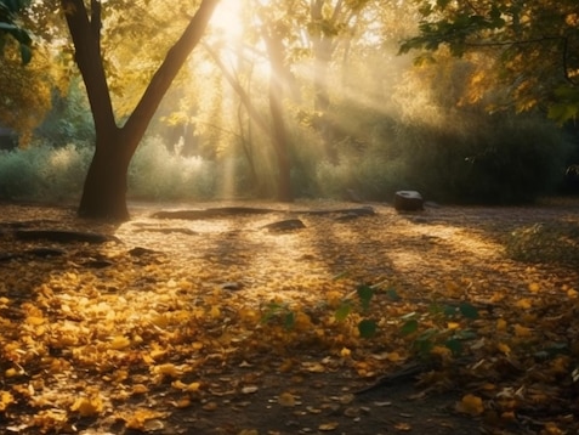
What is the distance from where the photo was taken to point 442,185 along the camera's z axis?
20.9 metres

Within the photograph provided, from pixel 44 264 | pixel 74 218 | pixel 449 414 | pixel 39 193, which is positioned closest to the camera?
pixel 449 414

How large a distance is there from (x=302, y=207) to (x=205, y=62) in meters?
6.94

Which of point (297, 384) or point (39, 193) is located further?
point (39, 193)

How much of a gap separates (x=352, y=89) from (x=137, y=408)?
90.9 feet

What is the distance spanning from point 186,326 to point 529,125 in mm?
18372

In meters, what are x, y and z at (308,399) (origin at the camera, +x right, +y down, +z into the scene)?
(0.11, 1.02, 3.23)

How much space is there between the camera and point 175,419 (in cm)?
294

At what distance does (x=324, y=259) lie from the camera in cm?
826

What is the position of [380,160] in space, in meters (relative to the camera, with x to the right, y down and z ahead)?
(3.51, -2.18, 22.46)

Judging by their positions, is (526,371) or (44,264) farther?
(44,264)

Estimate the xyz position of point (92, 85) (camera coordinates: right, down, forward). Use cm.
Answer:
(-401, -268, 1155)

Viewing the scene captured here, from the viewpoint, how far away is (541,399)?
3.03 meters

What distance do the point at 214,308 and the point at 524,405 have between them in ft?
8.88

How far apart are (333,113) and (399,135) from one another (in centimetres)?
582

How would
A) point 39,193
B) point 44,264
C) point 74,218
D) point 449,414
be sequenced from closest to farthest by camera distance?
point 449,414 < point 44,264 < point 74,218 < point 39,193

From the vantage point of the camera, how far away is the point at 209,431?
281cm

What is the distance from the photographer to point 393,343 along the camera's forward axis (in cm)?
416

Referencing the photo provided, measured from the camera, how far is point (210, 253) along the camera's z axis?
8726 millimetres

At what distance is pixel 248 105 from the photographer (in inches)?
749

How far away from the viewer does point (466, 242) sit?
9865 millimetres

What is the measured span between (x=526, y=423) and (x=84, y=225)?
30.8ft
